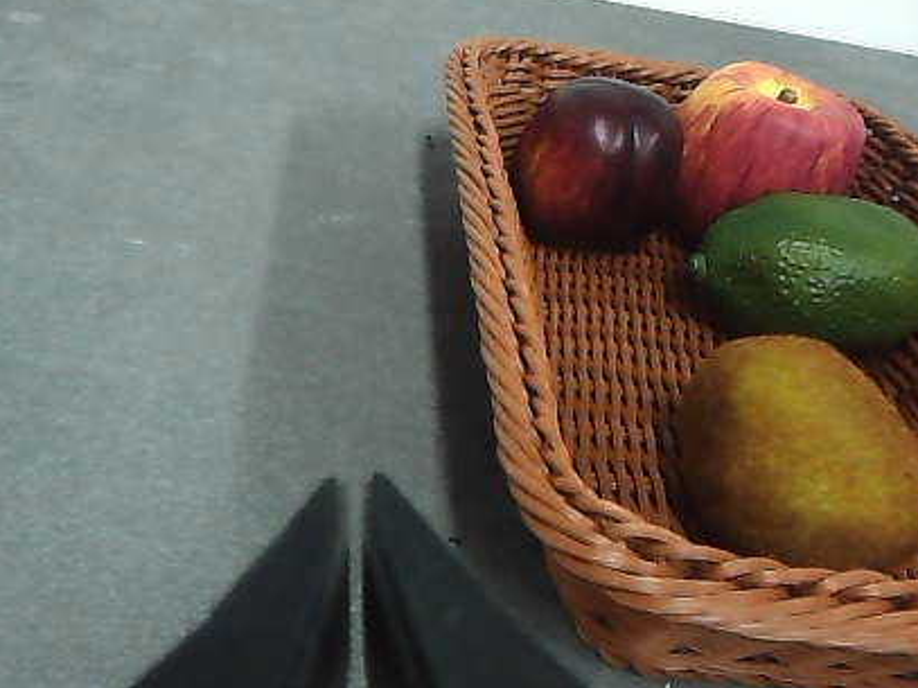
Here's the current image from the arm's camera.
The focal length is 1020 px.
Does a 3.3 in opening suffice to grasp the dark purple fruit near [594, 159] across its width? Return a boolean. true
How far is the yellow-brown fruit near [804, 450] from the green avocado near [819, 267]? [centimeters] around 10.1 cm
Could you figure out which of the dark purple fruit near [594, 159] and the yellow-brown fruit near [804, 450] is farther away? the dark purple fruit
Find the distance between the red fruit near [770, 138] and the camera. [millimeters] around 380 mm
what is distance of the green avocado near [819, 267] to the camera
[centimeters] around 34.0 cm
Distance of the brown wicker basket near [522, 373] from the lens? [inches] around 9.8 in
